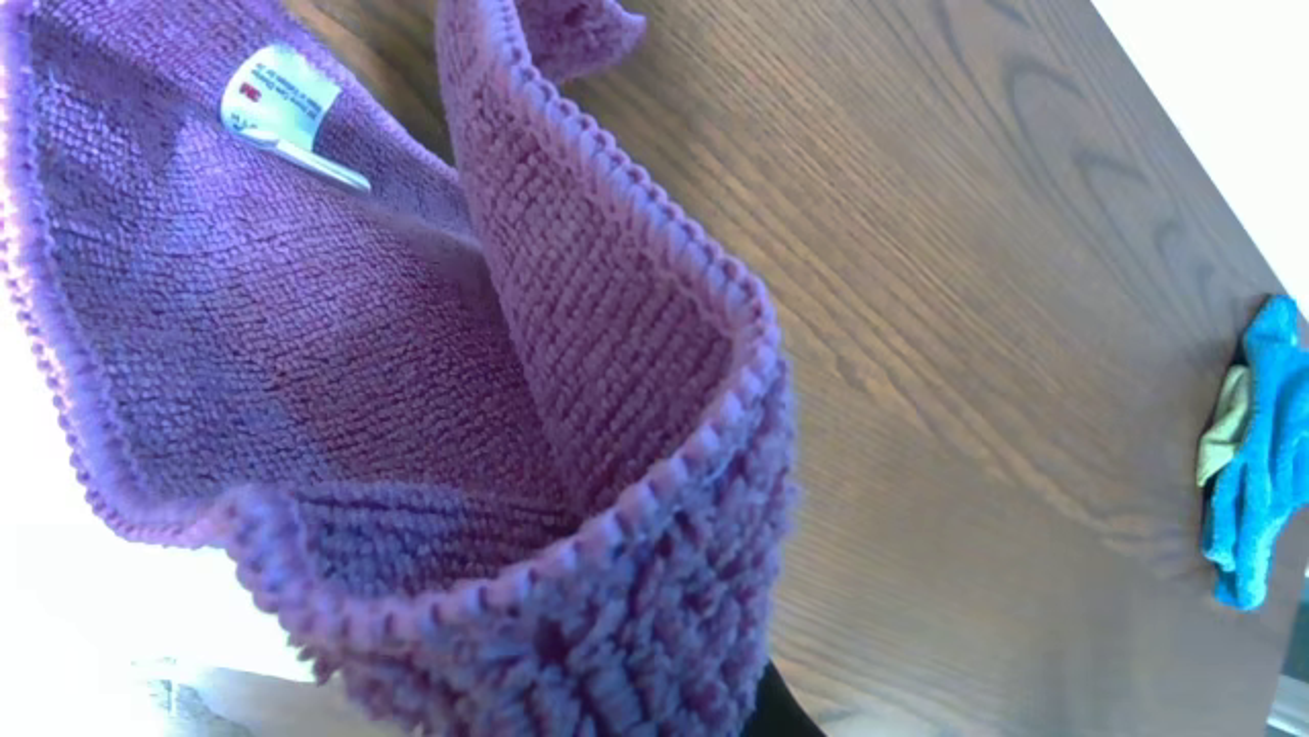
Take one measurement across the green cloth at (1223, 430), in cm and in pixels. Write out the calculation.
True size ≈ 11.9 cm
Edge pixels: (1202, 485), (1249, 369)
Size in pixels = √((1249 - 1202)² + (485 - 369)²) = 125 px
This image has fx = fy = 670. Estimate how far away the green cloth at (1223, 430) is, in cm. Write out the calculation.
Distance from the camera = focal length × true size / size in pixels = 670 × 11.9 / 125 = 63.8 cm
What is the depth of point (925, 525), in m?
0.43
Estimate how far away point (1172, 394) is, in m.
0.59
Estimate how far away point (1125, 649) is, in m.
0.59
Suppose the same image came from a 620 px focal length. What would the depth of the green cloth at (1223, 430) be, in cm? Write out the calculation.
Distance from the camera = focal length × true size / size in pixels = 620 × 11.9 / 125 = 59.0 cm
